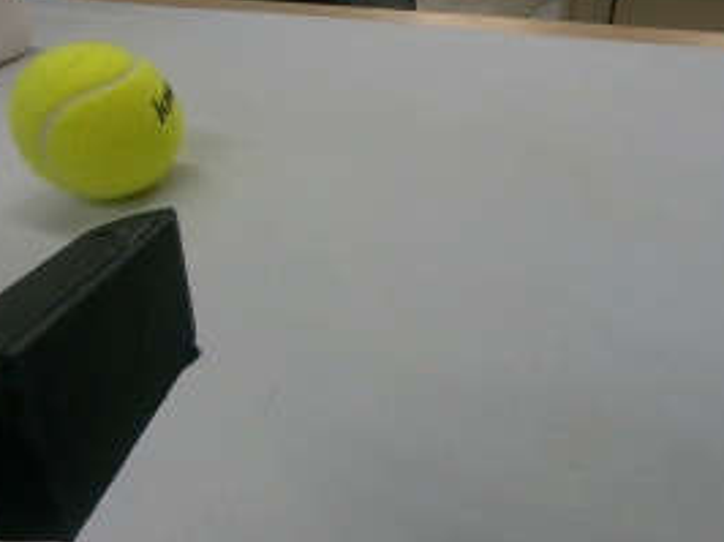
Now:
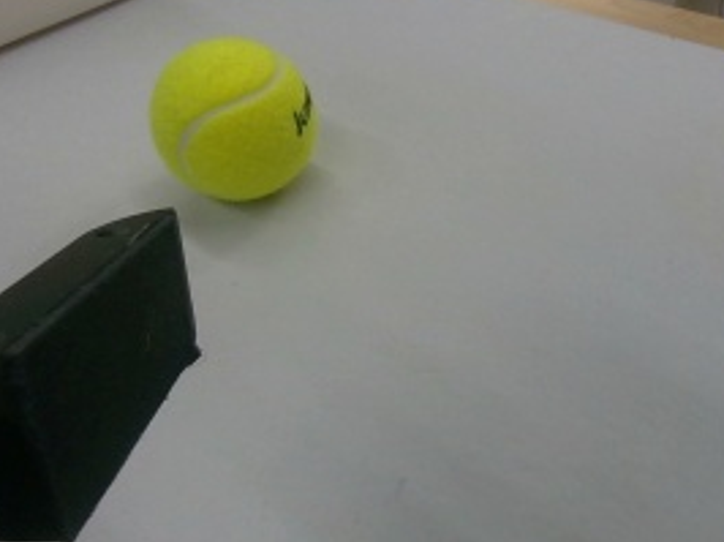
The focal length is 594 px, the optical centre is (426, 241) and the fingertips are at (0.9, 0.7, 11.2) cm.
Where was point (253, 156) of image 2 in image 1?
[115, 141]
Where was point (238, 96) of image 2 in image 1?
[93, 85]
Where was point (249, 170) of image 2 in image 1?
[113, 156]
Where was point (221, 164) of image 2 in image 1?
[84, 152]
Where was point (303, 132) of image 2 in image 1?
[165, 120]
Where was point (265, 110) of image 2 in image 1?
[122, 96]
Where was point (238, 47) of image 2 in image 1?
[91, 46]
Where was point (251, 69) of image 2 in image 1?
[105, 62]
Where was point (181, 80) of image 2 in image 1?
[34, 78]
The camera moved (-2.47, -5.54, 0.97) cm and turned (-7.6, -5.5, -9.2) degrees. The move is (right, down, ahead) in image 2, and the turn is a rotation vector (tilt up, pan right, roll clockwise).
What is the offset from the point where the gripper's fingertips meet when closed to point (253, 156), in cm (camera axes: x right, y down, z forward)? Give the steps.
In image 1: (115, 141)
Lens distortion: small
With the camera's turn undone = (115, 141) rotated by (7.6, 5.5, 9.2) degrees = (200, 20)
Shift in y = 20 - 156 = -136 px
Pixels from centre = 20 - 241 = -221 px
Depth = (focal length * move down - pixels from centre * move ahead) / shift = (594 * (-5.54) - (-221) * 0.97) / (-136) = (-3290.76 - (-214.37)) / (-136) = -3076.39 / (-136) = 22.6 cm
Right of the camera = (x - centre x) * depth / focal length = (253 - 426) * 22.6 / 594 = -6.6 cm
Down from the camera = (y - centre y) * depth / focal length = (156 - 241) * 22.6 / 594 = -3.2 cm
From the fingertips = (right, down, depth) - fingertips = (-6.6, -3.2, 22.6) - (0.9, 0.7, 11.2) = (-7.5, -3.9, 11.4) cm
Between the fingers? no
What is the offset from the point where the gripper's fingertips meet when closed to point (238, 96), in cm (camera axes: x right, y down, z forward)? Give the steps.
In image 1: (93, 85)
Lens distortion: small
With the camera's turn undone = (93, 85) rotated by (7.6, 5.5, 9.2) degrees = (185, -41)
Shift in y = -41 - 96 = -137 px
Pixels from centre = -41 - 241 = -282 px
Depth = (focal length * move down - pixels from centre * move ahead) / shift = (594 * (-5.54) - (-282) * 0.97) / (-137) = (-3290.76 - (-273.54)) / (-137) = -3017.22 / (-137) = 22.0 cm
Right of the camera = (x - centre x) * depth / focal length = (238 - 426) * 22.0 / 594 = -7.0 cm
Down from the camera = (y - centre y) * depth / focal length = (96 - 241) * 22.0 / 594 = -5.4 cm
From the fingertips = (right, down, depth) - fingertips = (-7.0, -5.4, 22.0) - (0.9, 0.7, 11.2) = (-7.9, -6.1, 10.8) cm
Between the fingers? no
